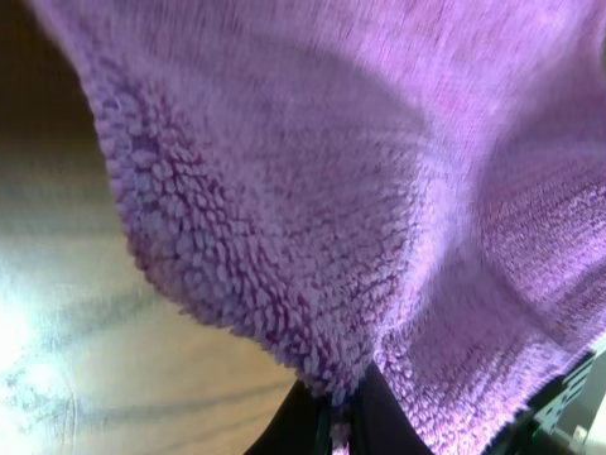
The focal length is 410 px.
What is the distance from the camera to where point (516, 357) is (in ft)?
0.56

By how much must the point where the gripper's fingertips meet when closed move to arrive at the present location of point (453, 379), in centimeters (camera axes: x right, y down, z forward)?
(5.0, 2.4, 5.6)

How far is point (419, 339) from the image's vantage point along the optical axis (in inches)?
5.97

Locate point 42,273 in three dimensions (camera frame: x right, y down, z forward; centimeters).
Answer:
(-7.1, 1.3, 11.7)

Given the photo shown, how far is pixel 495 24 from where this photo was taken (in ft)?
0.57

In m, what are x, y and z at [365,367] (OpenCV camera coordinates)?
(0.013, 0.028, 0.082)

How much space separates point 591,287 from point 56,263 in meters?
0.21

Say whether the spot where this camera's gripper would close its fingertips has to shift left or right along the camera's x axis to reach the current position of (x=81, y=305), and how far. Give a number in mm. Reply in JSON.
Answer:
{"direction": "left", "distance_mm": 72}

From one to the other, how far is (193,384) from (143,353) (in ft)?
0.09

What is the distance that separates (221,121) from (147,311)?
67 millimetres

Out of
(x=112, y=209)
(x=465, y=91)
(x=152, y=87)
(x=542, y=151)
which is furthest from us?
(x=542, y=151)

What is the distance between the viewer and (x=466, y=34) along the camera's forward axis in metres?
0.17

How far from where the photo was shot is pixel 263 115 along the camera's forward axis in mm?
128

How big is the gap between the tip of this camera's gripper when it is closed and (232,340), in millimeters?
78

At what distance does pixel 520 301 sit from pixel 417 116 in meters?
0.10

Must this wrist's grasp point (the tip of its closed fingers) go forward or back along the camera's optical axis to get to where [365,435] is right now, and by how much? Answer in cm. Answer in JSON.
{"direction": "back", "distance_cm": 3.7}

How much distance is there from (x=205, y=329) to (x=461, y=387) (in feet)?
0.33

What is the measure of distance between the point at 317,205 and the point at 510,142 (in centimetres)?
13.1

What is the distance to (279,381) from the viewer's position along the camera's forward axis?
189mm

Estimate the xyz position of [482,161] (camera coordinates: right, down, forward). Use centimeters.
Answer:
(8.9, -3.3, 19.5)

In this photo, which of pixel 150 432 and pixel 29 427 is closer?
pixel 29 427

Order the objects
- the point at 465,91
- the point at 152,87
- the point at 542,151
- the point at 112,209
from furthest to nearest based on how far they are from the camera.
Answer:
the point at 542,151, the point at 465,91, the point at 112,209, the point at 152,87

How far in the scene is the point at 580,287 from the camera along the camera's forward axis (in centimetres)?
18.3

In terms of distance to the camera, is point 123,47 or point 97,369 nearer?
point 123,47

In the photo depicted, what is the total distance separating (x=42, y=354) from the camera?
0.12m

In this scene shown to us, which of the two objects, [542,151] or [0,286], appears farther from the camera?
[542,151]

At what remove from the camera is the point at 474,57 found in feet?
0.57
